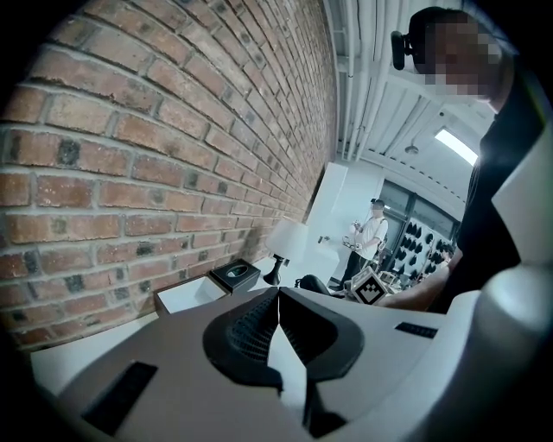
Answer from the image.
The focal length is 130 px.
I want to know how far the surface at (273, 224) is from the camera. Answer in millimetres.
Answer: ~892 millimetres.
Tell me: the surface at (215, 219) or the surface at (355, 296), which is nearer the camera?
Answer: The surface at (355, 296).
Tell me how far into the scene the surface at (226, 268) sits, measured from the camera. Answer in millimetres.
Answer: ~509 millimetres.
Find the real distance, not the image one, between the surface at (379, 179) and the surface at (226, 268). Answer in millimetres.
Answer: ~3132 millimetres.
